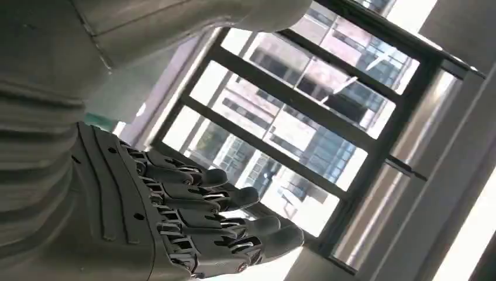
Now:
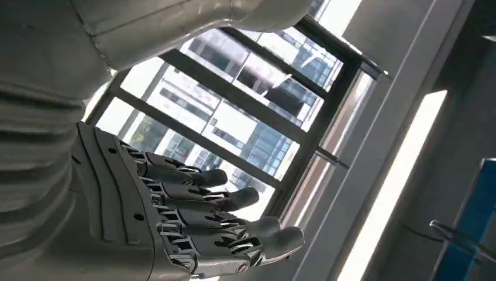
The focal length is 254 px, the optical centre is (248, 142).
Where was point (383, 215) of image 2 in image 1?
[480, 238]
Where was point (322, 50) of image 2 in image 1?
[391, 50]
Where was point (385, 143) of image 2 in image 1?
[475, 152]
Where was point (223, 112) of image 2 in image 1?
[282, 119]
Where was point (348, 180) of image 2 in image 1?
[426, 193]
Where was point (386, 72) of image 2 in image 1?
[474, 68]
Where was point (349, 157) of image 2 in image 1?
[427, 167]
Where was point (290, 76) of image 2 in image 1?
[356, 79]
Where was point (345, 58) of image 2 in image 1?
[421, 56]
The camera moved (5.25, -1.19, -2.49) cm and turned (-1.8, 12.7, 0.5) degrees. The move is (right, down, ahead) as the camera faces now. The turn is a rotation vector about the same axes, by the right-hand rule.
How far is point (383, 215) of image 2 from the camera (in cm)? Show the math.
In image 1: (480, 238)
Lens distortion: small
Without the rotation = (480, 238) rotated by (1.8, -12.7, -0.5) degrees = (392, 214)
Disparity in x = 392 - 383 = 9 px, too small to triangulate
Estimated depth ≈ 184.7 cm
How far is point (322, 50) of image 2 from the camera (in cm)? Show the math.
In image 1: (391, 50)
Lens distortion: small
Without the rotation = (391, 50) rotated by (1.8, -12.7, -0.5) degrees = (324, 49)
Disparity in x = 324 - 322 = 2 px, too small to triangulate
Estimated depth ≈ 322.1 cm
